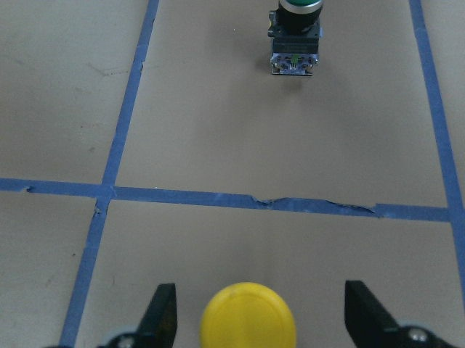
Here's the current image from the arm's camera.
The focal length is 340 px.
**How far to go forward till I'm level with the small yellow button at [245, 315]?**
about 0.3 in

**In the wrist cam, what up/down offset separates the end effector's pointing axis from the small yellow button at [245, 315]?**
down 0.5 in

